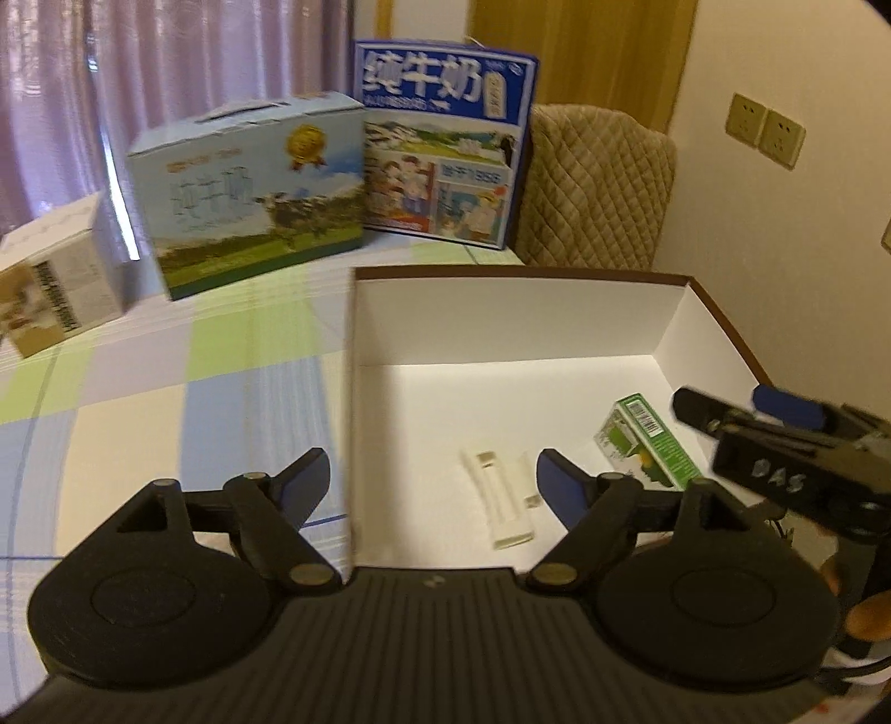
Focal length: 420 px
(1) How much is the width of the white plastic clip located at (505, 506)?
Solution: 2.9 cm
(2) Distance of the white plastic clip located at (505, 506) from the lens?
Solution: 30.3 cm
